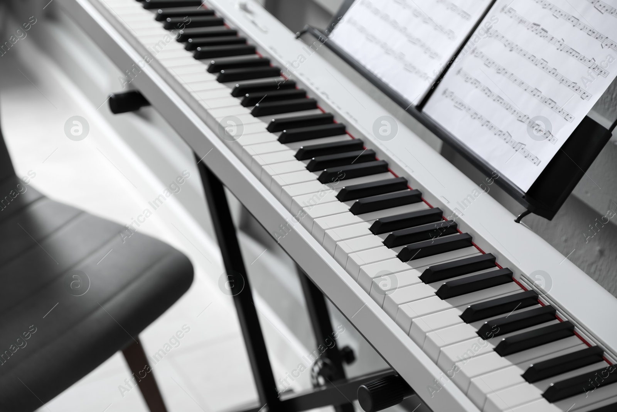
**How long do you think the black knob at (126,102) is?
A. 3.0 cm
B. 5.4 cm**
B.

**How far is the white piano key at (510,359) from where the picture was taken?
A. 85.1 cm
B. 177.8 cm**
A.

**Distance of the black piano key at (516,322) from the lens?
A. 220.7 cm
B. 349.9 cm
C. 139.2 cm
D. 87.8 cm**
D.

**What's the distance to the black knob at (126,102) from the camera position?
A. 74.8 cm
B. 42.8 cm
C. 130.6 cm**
C.

